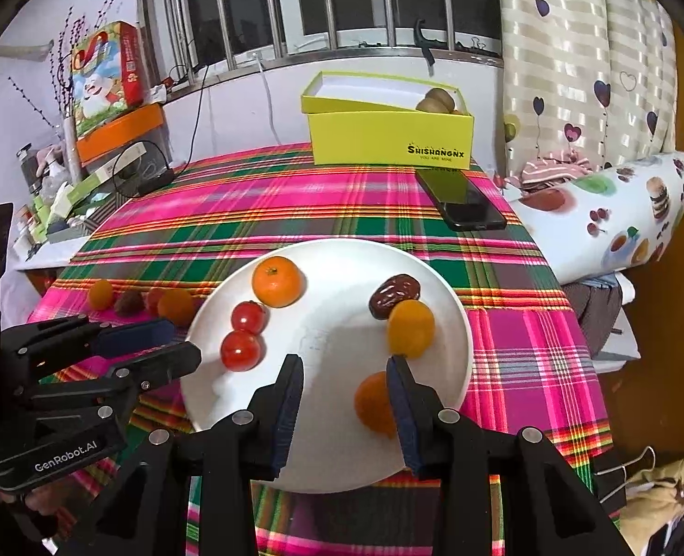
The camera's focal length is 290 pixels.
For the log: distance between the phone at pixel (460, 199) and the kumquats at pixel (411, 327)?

22.6 centimeters

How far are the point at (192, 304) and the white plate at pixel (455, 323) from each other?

21.0 centimeters

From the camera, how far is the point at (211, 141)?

71.3 centimeters

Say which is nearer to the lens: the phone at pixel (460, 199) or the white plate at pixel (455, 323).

the white plate

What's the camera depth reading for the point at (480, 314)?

20.5 centimeters

